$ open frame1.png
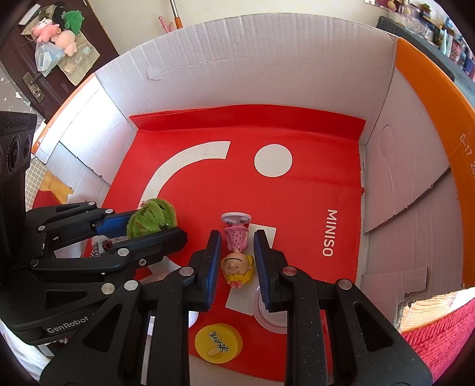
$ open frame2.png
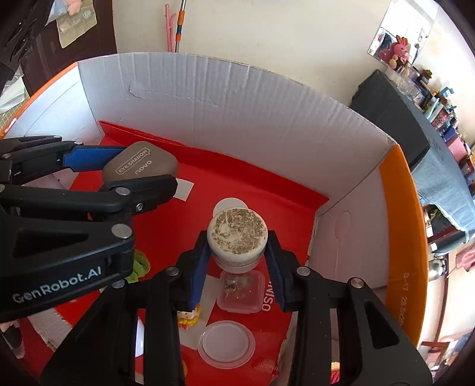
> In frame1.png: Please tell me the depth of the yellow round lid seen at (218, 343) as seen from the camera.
3.3 inches
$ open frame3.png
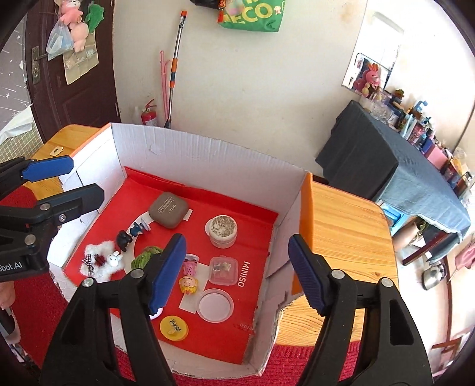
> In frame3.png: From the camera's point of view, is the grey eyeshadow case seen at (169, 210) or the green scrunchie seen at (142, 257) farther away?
The grey eyeshadow case
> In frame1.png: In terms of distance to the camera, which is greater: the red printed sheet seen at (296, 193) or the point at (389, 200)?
The red printed sheet seen at (296, 193)
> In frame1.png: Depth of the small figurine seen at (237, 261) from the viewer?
4.2 inches
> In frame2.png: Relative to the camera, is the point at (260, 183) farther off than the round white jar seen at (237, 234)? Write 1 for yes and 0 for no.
1
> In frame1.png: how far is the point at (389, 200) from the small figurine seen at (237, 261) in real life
4.0 inches
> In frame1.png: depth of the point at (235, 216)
4.8 inches
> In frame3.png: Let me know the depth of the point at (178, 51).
36.3 inches
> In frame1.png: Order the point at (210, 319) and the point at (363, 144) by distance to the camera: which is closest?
The point at (210, 319)
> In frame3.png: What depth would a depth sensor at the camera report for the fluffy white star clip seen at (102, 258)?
6.6 inches
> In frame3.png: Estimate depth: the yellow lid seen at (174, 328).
5.4 inches
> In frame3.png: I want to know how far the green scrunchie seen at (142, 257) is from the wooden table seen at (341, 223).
12.4 inches
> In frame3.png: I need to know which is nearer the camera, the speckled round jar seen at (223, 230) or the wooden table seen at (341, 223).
The speckled round jar
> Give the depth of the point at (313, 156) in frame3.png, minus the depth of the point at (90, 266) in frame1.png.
48.2 inches
